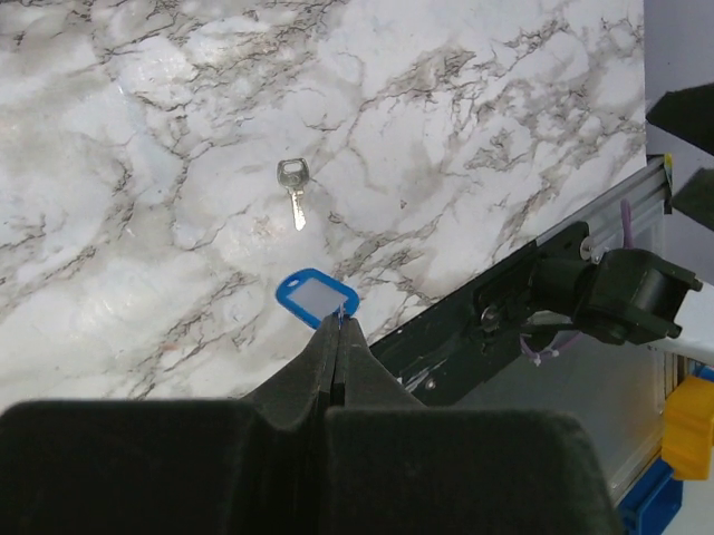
**24 cm — is the spot at <502, 119> closer than that to the camera?
[A] No
[B] Yes**
[A]

**Tell me whether the spot at <428, 263> is closer to the camera than the spot at <617, 458>.
[A] Yes
[B] No**
[A]

**Is the spot at <665, 486> or is the spot at <15, 400> the farther one from the camera?
[A] the spot at <15, 400>
[B] the spot at <665, 486>**
[B]

